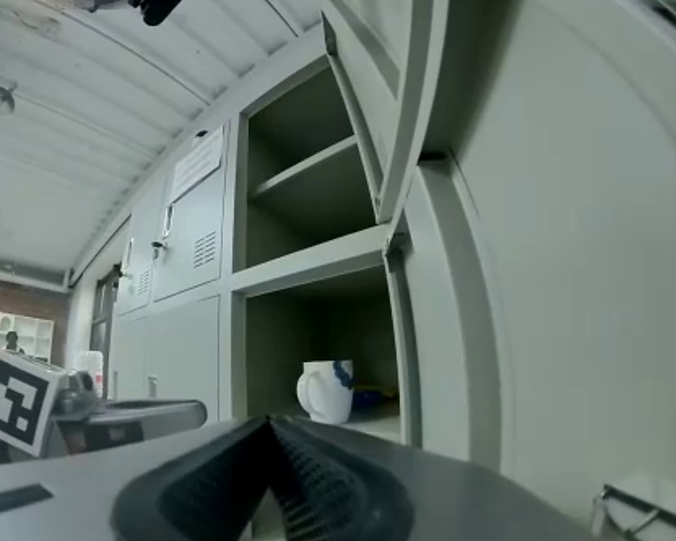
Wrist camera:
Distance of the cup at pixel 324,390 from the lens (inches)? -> 13 in.
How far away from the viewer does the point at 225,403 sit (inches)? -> The depth is 12 in.
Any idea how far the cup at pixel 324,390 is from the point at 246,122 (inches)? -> Around 23 in.
